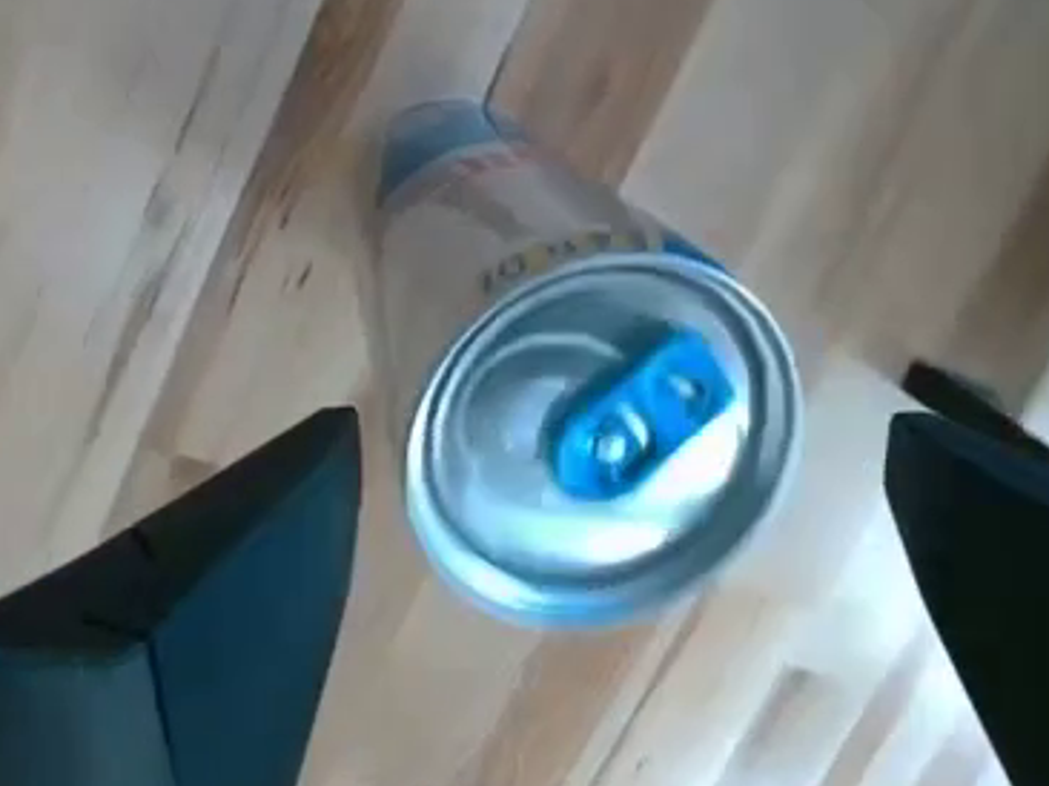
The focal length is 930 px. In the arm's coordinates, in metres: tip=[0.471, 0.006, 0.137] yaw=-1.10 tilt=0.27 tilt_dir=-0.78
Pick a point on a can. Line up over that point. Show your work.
Can: at (583, 360)
Where the gripper would land: (600, 392)
Offset right in the picture ≈ -0.002 m
Offset up in the picture ≈ 0.003 m
Picture right, in the arm's axes = (cos(yaw), sin(yaw)) = (cos(-1.10), sin(-1.10)) = (0.454, -0.891)
Picture up, in the arm's axes = (-sin(yaw), cos(yaw)) = (0.891, 0.454)
Move = offset right × picture right + offset up × picture up = -0.002 × (0.454, -0.891) + 0.003 × (0.891, 0.454) = (0.002, 0.003) m
New position = tip + move = (0.471, 0.006) + (0.002, 0.003) = (0.473, 0.009) m
Length of the move = √(0.002² + 0.003²) = 0.004 m
Lined up before the move (within 0.02 m)? 0.004 < 0.02, so yes
